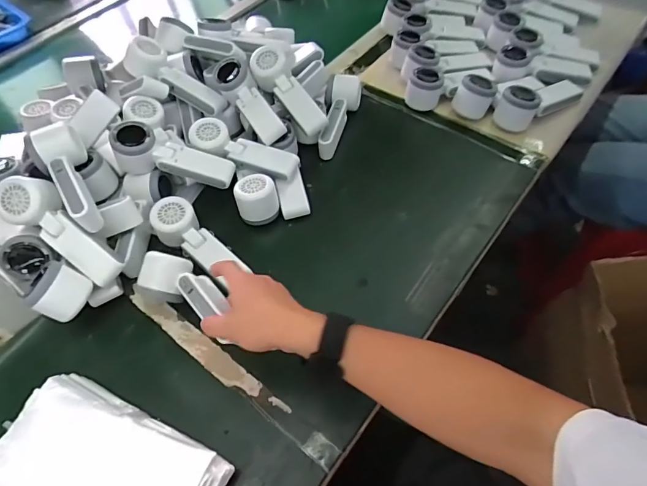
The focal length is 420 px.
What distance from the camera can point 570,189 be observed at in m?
0.861

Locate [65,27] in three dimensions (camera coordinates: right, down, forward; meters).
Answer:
(-0.629, -0.523, 1.012)

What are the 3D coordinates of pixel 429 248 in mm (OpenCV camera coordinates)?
(144, 8, 564)

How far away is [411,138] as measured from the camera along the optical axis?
749 millimetres

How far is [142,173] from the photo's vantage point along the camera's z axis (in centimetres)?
59.3

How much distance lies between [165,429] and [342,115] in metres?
0.513

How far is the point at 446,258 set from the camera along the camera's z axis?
55.9cm

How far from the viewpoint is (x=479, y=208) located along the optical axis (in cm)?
58.9

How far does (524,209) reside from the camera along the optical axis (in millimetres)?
1025

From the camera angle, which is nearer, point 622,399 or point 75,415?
point 75,415

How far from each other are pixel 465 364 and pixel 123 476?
331 millimetres

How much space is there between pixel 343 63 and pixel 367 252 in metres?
0.444

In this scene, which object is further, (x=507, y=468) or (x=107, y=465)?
(x=107, y=465)

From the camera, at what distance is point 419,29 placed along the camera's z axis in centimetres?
76.7

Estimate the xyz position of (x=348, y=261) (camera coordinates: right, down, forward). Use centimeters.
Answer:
(3.5, 2.5, 56.5)

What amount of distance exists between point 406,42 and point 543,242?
644 millimetres

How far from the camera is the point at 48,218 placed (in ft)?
1.648

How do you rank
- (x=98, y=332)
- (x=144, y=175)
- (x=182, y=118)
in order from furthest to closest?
(x=182, y=118)
(x=144, y=175)
(x=98, y=332)

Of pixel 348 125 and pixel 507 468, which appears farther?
pixel 348 125

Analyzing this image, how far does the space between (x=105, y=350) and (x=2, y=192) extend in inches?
8.79

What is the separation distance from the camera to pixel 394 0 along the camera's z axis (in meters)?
0.801

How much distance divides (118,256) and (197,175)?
0.152m

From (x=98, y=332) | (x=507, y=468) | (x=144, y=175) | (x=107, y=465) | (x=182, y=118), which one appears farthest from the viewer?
(x=182, y=118)
